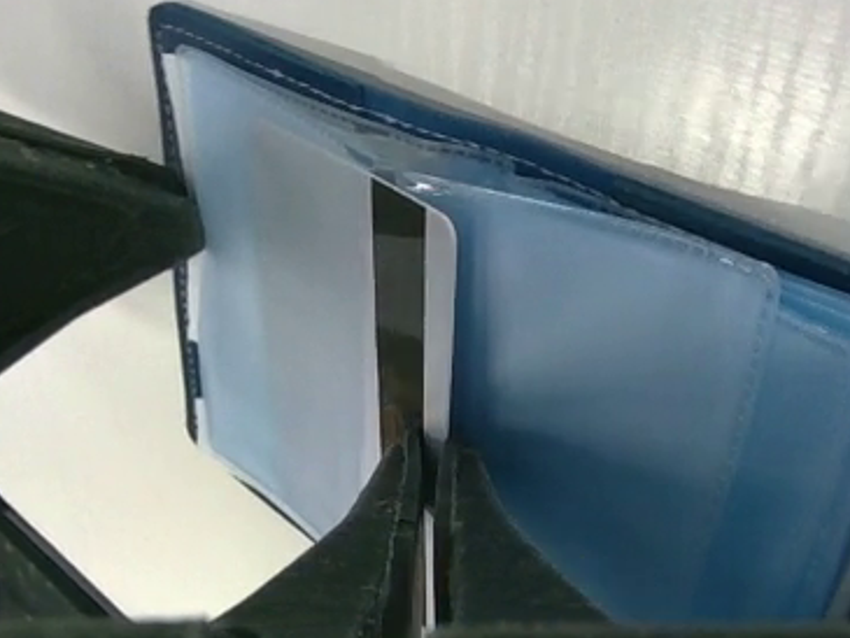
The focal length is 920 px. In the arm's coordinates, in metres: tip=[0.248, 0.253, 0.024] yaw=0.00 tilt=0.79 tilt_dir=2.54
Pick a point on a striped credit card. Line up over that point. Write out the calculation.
Striped credit card: at (415, 301)
Where the gripper would land: (474, 436)
Error right in the image ≈ -0.001 m
Error up in the image ≈ 0.028 m
Image right, in the arm's axes = (cos(yaw), sin(yaw)) = (cos(0.00), sin(0.00)) = (1.000, 0.000)
Image up, in the arm's axes = (-sin(yaw), cos(yaw)) = (0.000, 1.000)
Move = error right × image right + error up × image up = -0.001 × (1.000, 0.000) + 0.028 × (0.000, 1.000) = (-0.001, 0.028) m
New position = tip + move = (0.248, 0.253) + (-0.001, 0.028) = (0.247, 0.281) m
Distance to move = √((-0.001)² + 0.028²) = 0.028 m
Lined up before moving (within 0.02 m)? 0.028 ≥ 0.02, so no
